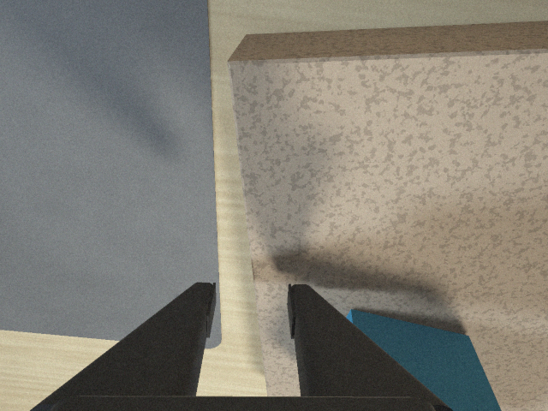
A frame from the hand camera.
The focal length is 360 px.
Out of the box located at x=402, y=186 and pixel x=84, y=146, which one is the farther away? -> Pixel x=84, y=146 is more distant.
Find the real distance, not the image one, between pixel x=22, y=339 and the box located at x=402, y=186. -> Best guess: 25.0 cm.
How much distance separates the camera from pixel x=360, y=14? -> It's 11.3 cm away.
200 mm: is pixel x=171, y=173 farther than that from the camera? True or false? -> False
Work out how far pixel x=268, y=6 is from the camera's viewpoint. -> Its depth is about 11.4 cm.
